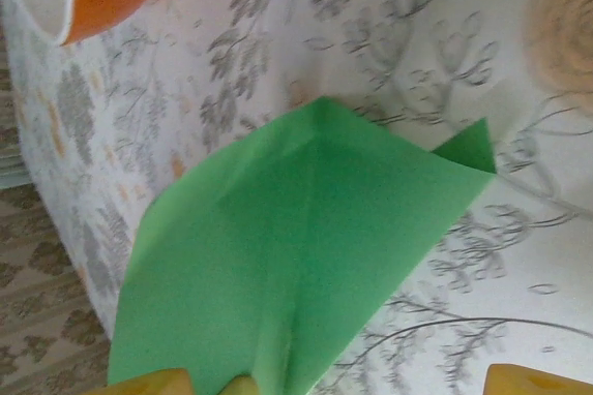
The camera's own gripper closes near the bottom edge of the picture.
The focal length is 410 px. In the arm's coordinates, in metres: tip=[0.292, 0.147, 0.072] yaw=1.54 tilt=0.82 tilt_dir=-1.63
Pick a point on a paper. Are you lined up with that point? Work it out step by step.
Paper: pixel (290, 264)
Spot straight below the gripper: (473, 287)
Gap right in the picture ~ -0.068 m
Gap up in the picture ~ -0.008 m, after correcting for the viewing angle (in raw pixels, the point is above the landing spot)
Picture right, in the arm's axes = (cos(yaw), sin(yaw)) = (cos(1.54), sin(1.54)) = (0.031, 1.000)
Picture up, in the arm's axes = (-sin(yaw), cos(yaw)) = (-1.000, 0.031)
Move = gap right * picture right + gap up * picture up = -0.068 * (0.031, 1.000) + (-0.008) * (-1.000, 0.031) = (0.006, -0.068) m
Goal = tip + move = (0.292, 0.147) + (0.006, -0.068) = (0.298, 0.079) m
Length of the move = sqrt(0.006**2 + (-0.068)**2) = 0.068 m
Lined up (within 0.02 m)? 0.068 >= 0.02, so no
